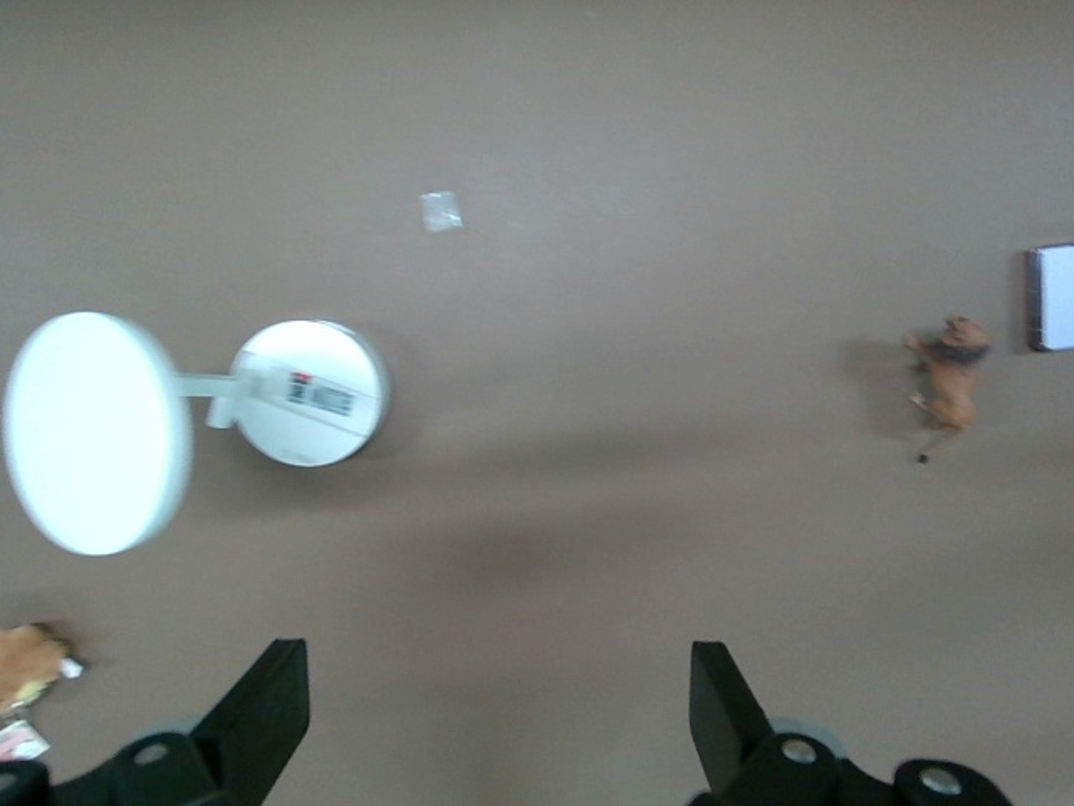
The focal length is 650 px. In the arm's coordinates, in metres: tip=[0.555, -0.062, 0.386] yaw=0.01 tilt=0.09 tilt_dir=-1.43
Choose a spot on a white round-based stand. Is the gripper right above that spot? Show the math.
White round-based stand: at (98, 440)
Where the gripper would land: (524, 402)
Gap right in the picture ~ -0.200 m
Gap up in the picture ~ 0.026 m, ignoring height (the point only appears below the landing spot because of the viewpoint)
Picture right, in the arm's axes = (cos(yaw), sin(yaw)) = (cos(0.01), sin(0.01)) = (1.000, 0.010)
Picture up, in the arm's axes = (-sin(yaw), cos(yaw)) = (-0.010, 1.000)
Move = gap right * picture right + gap up * picture up = -0.200 * (1.000, 0.010) + 0.026 * (-0.010, 1.000) = (-0.200, 0.024) m
Goal = tip + move = (0.555, -0.062) + (-0.200, 0.024) = (0.355, -0.038) m
Distance to move = sqrt((-0.200)**2 + 0.024**2) = 0.201 m
Lined up (within 0.02 m)? 0.201 >= 0.02, so no
